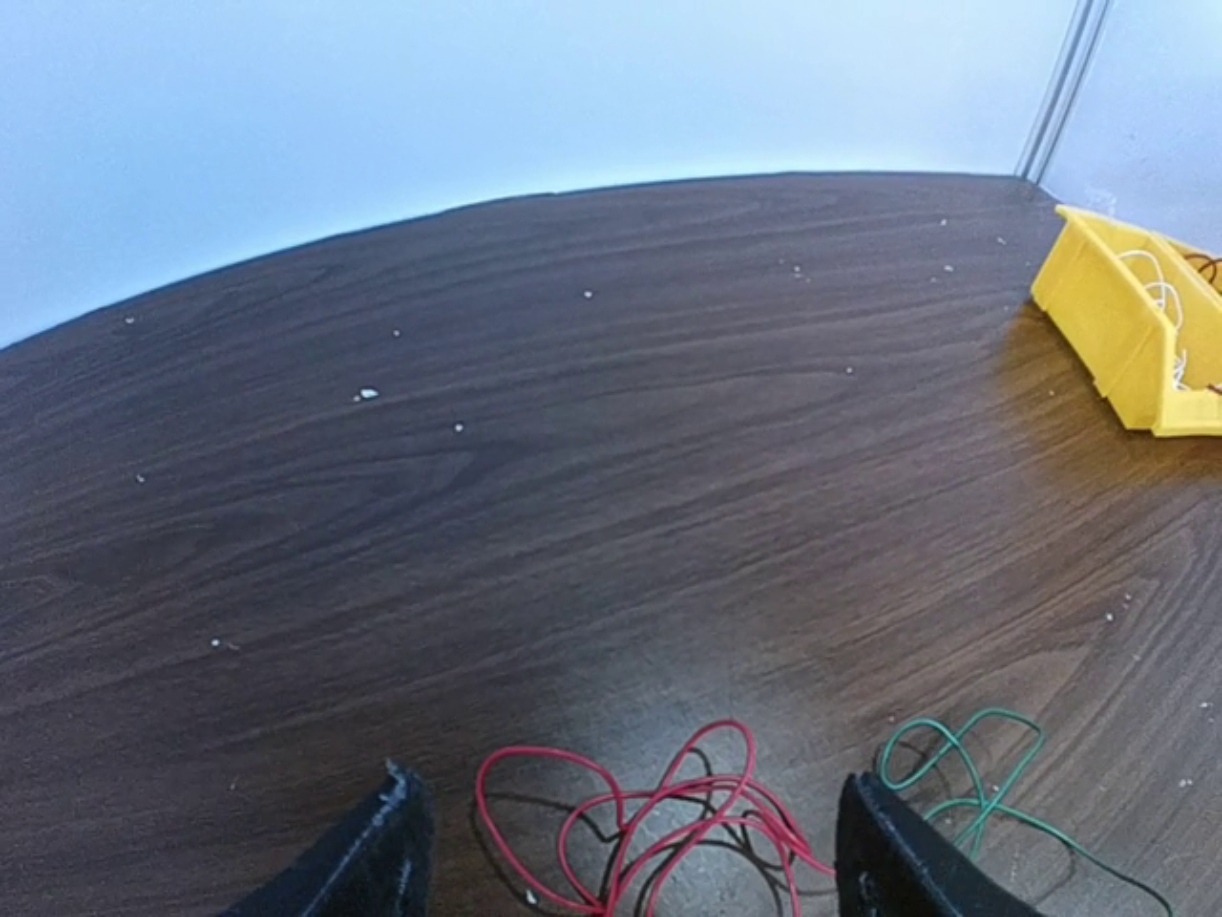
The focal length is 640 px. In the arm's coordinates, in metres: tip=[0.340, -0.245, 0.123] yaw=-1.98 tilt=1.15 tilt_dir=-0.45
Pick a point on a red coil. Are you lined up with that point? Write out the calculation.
Red coil: pixel (650, 812)
Where the gripper would land if it went straight down: (603, 876)
Error right in the image ≈ 0.015 m
Error up in the image ≈ 0.022 m
Image right, in the arm's axes = (cos(yaw), sin(yaw)) = (cos(-1.98), sin(-1.98)) = (-0.398, -0.917)
Image up, in the arm's axes = (-sin(yaw), cos(yaw)) = (0.917, -0.398)
Move = error right · image right + error up · image up = 0.015 · (-0.398, -0.917) + 0.022 · (0.917, -0.398) = (0.014, -0.023) m
New position = tip + move = (0.340, -0.245) + (0.014, -0.023) = (0.354, -0.268) m
Length of the move = √(0.014² + (-0.023)²) = 0.027 m
Lined up (within 0.02 m)? 0.027 ≥ 0.02, so no
